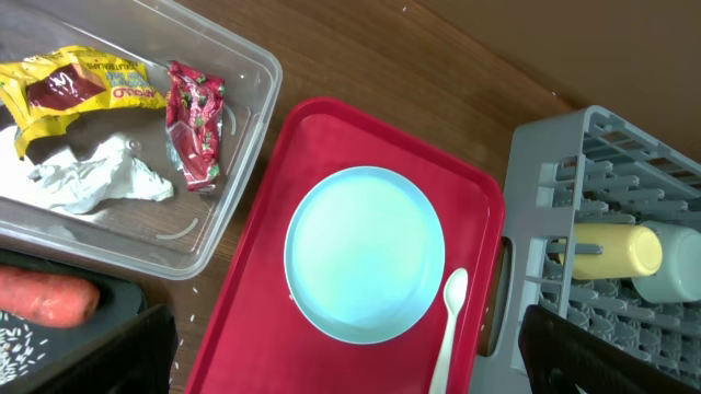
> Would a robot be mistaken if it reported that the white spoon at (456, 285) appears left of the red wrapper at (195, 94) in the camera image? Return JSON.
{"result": "yes"}
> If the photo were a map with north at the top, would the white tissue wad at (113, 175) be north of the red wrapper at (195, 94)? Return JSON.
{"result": "no"}
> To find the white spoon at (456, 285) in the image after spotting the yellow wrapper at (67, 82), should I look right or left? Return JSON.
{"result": "right"}
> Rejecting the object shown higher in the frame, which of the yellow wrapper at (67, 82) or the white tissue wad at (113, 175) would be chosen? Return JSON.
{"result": "the white tissue wad"}
